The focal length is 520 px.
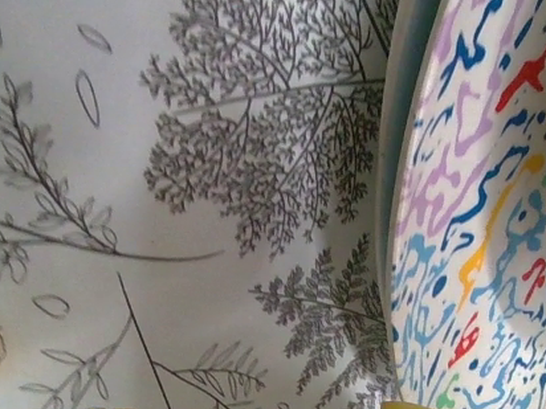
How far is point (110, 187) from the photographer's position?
9.3 centimetres

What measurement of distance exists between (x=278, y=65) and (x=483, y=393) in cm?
12.0

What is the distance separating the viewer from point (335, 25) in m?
0.106

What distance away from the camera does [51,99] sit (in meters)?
0.083

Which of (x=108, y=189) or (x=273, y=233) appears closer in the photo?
(x=108, y=189)

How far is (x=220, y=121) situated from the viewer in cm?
10.0

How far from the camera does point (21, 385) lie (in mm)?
96

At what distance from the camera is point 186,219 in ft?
0.337

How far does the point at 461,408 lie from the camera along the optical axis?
0.150 metres

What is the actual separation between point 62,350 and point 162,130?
4.8 centimetres

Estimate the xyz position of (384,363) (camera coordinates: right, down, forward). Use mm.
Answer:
(34, 48, 154)

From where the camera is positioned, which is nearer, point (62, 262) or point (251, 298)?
point (62, 262)

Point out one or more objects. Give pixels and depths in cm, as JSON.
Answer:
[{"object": "glossy colourful plate", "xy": [483, 188], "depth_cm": 12.2}]

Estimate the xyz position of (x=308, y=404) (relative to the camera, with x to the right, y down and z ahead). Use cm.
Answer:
(1.0, 5.6, 14.3)

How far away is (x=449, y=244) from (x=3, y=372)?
0.099 metres

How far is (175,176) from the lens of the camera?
9.8 centimetres

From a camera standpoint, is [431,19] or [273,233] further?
[273,233]
